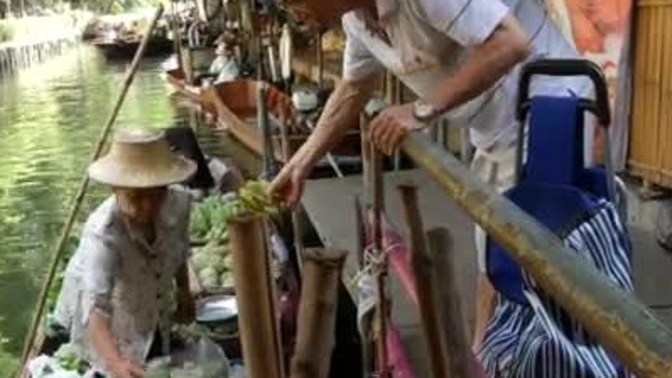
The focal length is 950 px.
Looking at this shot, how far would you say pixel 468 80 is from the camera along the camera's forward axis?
2.19 meters

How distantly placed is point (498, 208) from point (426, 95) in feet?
3.07

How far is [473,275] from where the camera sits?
14.7 feet

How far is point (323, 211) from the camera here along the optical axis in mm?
6334

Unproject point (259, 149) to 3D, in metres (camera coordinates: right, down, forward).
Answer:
(-0.65, -0.33, 8.02)

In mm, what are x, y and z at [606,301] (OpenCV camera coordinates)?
(305, 127, 1090)

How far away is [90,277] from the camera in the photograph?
12.3ft

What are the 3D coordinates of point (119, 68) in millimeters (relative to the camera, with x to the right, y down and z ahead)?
(-8332, -4641, 36377)

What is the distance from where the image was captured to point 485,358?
1.97 meters

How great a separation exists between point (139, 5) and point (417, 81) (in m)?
65.9

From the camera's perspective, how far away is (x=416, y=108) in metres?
2.30

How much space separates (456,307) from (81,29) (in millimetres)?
59680

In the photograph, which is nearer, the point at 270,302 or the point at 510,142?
the point at 270,302

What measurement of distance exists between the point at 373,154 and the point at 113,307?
1.68m

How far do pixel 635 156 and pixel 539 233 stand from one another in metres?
4.28

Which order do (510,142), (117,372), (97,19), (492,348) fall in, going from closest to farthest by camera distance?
(492,348) → (510,142) → (117,372) → (97,19)

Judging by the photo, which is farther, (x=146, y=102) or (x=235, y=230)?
(x=146, y=102)

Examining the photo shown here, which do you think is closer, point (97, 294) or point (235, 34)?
point (97, 294)

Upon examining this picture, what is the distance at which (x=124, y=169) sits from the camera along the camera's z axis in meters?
3.80

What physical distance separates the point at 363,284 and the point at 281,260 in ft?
9.22

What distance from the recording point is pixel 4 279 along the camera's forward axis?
30.7 feet

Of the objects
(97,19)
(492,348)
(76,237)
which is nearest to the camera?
(492,348)

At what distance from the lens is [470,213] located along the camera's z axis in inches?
65.4
